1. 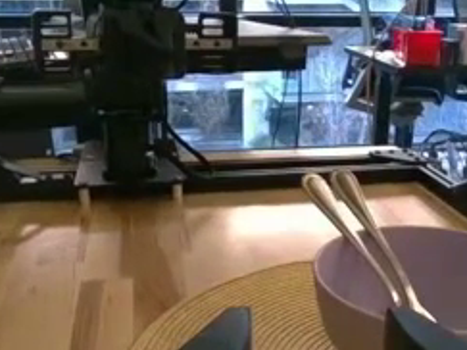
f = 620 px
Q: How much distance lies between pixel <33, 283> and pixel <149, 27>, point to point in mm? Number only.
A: 246
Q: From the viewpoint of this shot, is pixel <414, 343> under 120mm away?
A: Yep
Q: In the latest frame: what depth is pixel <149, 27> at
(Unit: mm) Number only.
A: 580
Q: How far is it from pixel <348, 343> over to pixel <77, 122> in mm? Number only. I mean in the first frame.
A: 763
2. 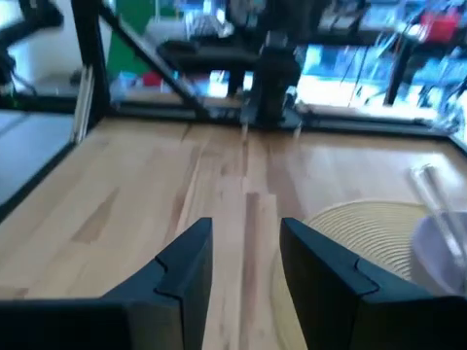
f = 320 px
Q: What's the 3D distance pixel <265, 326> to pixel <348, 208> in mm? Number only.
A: 223
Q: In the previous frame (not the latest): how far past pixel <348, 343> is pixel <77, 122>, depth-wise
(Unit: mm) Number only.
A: 676
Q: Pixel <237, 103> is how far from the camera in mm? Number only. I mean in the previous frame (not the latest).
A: 3434
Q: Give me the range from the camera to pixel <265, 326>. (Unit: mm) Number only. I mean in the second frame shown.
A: 296
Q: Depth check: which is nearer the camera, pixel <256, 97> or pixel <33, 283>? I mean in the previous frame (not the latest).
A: pixel <33, 283>
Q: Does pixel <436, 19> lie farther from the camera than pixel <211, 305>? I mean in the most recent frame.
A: Yep
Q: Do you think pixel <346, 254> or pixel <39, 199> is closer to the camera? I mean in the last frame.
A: pixel <346, 254>
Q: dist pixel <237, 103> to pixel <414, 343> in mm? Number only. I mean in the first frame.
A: 3373
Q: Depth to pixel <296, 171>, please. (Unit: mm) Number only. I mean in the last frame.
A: 522
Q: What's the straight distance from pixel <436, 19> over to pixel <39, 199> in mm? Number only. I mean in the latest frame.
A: 2382
